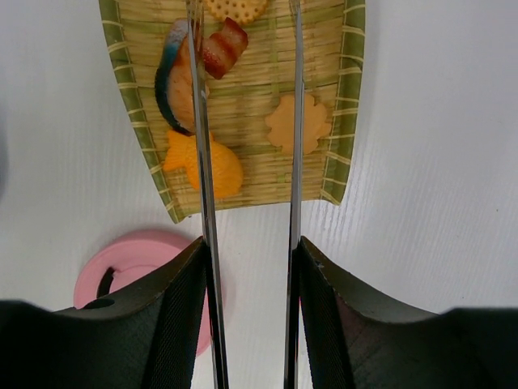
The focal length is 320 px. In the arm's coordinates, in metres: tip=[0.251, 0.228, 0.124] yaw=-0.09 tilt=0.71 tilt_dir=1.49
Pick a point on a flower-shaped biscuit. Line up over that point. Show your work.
Flower-shaped biscuit: at (281, 121)
Where the gripper would land: (252, 204)
Offset right in the image ≈ 0.020 m
Offset up in the image ≈ 0.060 m
Image right, in the arm's axes = (cos(yaw), sin(yaw)) = (cos(-0.09), sin(-0.09)) = (0.996, -0.090)
Image up, in the arm's axes = (-sin(yaw), cos(yaw)) = (0.090, 0.996)
Move = offset right × image right + offset up × image up = 0.020 × (0.996, -0.090) + 0.060 × (0.090, 0.996) = (0.025, 0.058) m
Goal = tip + move = (0.251, 0.228) + (0.025, 0.058) = (0.276, 0.286) m
Distance to move = √(0.025² + 0.058²) = 0.063 m
Lined up already (within 0.02 m)? 0.063 ≥ 0.02, so no
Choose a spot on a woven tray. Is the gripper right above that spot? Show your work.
Woven tray: at (135, 24)
Where the gripper would land: (252, 204)
Offset right in the image ≈ -0.079 m
Offset up in the image ≈ 0.123 m
Image right, in the arm's axes = (cos(yaw), sin(yaw)) = (cos(-0.09), sin(-0.09)) = (0.996, -0.090)
Image up, in the arm's axes = (-sin(yaw), cos(yaw)) = (0.090, 0.996)
Move = offset right × image right + offset up × image up = -0.079 × (0.996, -0.090) + 0.123 × (0.090, 0.996) = (-0.068, 0.130) m
Goal = tip + move = (0.251, 0.228) + (-0.068, 0.130) = (0.183, 0.358) m
Distance to move = √((-0.068)² + 0.130²) = 0.147 m
Lined up (within 0.02 m)? 0.147 ≥ 0.02, so no
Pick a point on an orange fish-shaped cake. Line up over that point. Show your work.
Orange fish-shaped cake: at (227, 169)
Where the gripper would land: (252, 204)
Offset right in the image ≈ -0.016 m
Offset up in the image ≈ 0.027 m
Image right, in the arm's axes = (cos(yaw), sin(yaw)) = (cos(-0.09), sin(-0.09)) = (0.996, -0.090)
Image up, in the arm's axes = (-sin(yaw), cos(yaw)) = (0.090, 0.996)
Move = offset right × image right + offset up × image up = -0.016 × (0.996, -0.090) + 0.027 × (0.090, 0.996) = (-0.014, 0.028) m
Goal = tip + move = (0.251, 0.228) + (-0.014, 0.028) = (0.237, 0.256) m
Distance to move = √((-0.014)² + 0.028²) = 0.031 m
Lined up already (within 0.02 m)? 0.031 ≥ 0.02, so no
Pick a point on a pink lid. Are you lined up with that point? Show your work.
Pink lid: at (139, 251)
Where the gripper would land: (252, 204)
Offset right in the image ≈ -0.090 m
Offset up in the image ≈ -0.041 m
Image right, in the arm's axes = (cos(yaw), sin(yaw)) = (cos(-0.09), sin(-0.09)) = (0.996, -0.090)
Image up, in the arm's axes = (-sin(yaw), cos(yaw)) = (0.090, 0.996)
Move = offset right × image right + offset up × image up = -0.090 × (0.996, -0.090) + (-0.041) × (0.090, 0.996) = (-0.093, -0.033) m
Goal = tip + move = (0.251, 0.228) + (-0.093, -0.033) = (0.158, 0.195) m
Distance to move = √((-0.093)² + (-0.033)²) = 0.099 m
Lined up (within 0.02 m)? 0.099 ≥ 0.02, so no
